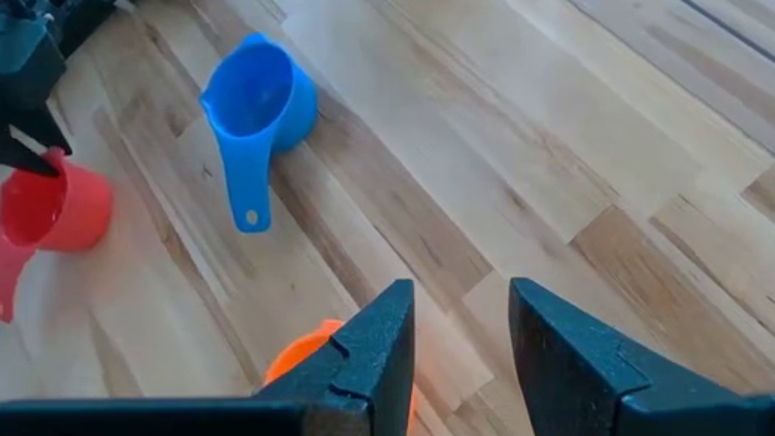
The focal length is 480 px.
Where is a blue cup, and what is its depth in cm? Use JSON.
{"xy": [258, 90], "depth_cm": 38.9}
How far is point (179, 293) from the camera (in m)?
0.380
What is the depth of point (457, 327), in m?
0.309
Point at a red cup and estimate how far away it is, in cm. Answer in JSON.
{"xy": [67, 208], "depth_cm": 37.7}
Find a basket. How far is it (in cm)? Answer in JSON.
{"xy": [737, 53], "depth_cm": 29.2}
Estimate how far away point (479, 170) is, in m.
0.327
